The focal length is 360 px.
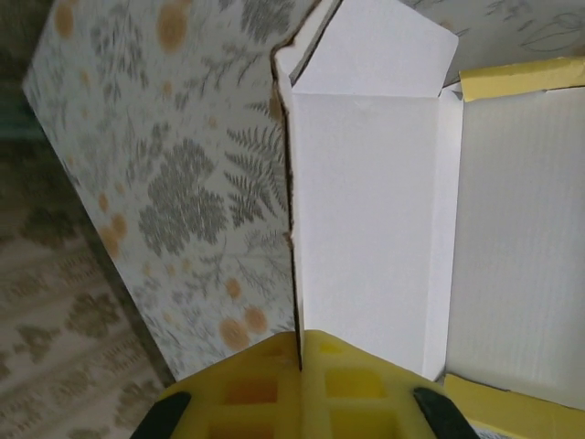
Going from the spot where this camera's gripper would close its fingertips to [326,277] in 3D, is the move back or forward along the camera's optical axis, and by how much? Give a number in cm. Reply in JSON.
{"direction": "forward", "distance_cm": 2.6}

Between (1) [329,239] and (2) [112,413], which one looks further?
(2) [112,413]

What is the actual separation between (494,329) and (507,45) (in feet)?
0.564

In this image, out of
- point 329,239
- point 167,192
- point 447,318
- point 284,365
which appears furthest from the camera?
point 167,192

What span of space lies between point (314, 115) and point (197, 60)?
0.259m

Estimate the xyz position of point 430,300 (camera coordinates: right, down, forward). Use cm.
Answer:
(7.9, 4.7, 20.9)

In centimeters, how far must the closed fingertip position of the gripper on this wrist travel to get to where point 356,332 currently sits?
5.5

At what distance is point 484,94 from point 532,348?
157 millimetres

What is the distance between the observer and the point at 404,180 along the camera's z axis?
0.527ft

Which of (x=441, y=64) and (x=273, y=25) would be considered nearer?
(x=441, y=64)

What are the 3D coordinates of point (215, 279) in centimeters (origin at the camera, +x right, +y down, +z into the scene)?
(-8.4, 6.2, 37.1)

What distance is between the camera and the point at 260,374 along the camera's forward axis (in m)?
0.071

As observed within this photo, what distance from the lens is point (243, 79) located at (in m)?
0.295

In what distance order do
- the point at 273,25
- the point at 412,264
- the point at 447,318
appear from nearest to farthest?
the point at 412,264, the point at 447,318, the point at 273,25

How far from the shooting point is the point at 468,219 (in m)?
0.219

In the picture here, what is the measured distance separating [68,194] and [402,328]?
55.6 cm

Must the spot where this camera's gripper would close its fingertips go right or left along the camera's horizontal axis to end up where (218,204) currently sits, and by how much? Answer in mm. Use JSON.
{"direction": "left", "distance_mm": 77}

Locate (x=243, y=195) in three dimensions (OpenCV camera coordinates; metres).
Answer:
(-0.047, -0.023, 0.324)

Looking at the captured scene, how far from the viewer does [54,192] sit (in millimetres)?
536

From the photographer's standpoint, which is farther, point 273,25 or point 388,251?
point 273,25

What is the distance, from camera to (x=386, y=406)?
0.059 meters

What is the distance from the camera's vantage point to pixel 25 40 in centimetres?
45.5

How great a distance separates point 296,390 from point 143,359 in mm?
528

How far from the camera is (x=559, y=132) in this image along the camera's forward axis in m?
0.185

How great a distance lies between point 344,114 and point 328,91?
0.043 feet

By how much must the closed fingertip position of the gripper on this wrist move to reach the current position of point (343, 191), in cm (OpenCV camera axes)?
(1.4, -4.4, 2.9)

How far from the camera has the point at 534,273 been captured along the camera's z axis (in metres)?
0.208
